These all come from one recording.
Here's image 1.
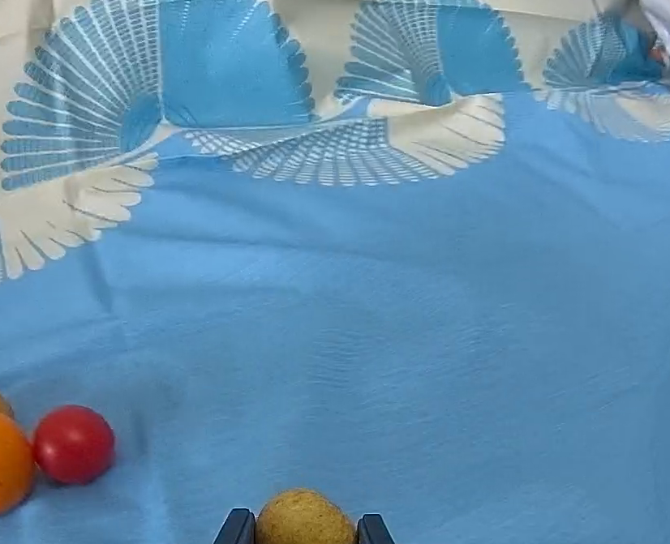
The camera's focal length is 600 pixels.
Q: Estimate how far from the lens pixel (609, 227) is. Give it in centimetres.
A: 35.5 cm.
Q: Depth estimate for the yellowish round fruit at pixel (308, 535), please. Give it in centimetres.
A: 12.3 cm.
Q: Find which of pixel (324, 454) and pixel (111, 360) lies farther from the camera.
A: Pixel (111, 360).
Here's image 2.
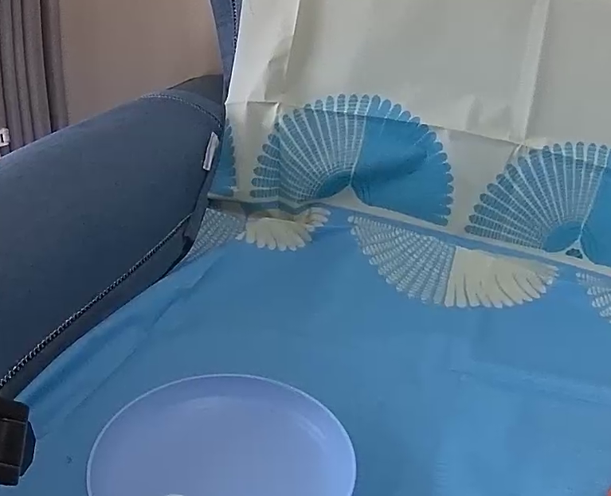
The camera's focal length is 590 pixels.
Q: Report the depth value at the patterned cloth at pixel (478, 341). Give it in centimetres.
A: 57.0 cm.
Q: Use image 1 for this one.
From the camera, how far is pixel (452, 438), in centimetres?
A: 20.3 cm.
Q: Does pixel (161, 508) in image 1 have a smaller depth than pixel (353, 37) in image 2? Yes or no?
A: Yes.
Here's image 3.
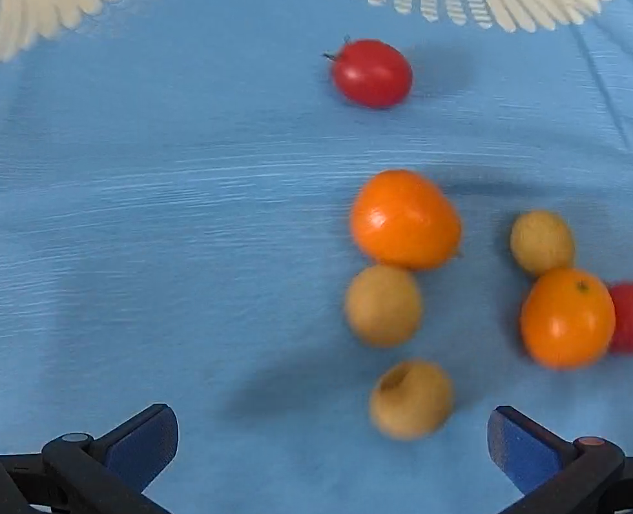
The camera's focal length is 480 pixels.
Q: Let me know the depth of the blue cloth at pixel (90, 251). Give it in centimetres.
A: 17.6 cm.
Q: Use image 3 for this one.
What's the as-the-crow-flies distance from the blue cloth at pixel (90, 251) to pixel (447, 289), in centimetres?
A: 13.9 cm.
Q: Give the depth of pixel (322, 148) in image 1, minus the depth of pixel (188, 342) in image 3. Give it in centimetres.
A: 28.7 cm.
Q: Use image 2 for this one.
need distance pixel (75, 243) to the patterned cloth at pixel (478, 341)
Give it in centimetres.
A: 40.8 cm.
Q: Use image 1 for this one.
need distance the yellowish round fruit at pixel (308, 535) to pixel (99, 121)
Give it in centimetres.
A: 42.1 cm.
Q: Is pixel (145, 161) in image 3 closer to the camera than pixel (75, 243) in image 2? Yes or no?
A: Yes.
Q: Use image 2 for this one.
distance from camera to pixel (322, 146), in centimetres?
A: 75.3 cm.
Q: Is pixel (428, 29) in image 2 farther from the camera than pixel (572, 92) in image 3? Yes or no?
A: Yes.
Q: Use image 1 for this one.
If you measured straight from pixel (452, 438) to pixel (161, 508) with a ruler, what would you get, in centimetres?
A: 10.2 cm.
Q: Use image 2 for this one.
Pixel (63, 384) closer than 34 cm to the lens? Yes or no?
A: No.
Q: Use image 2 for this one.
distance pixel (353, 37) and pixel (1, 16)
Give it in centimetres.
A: 64.3 cm.
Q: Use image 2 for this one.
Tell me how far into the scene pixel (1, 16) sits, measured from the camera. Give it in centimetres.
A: 90.4 cm.
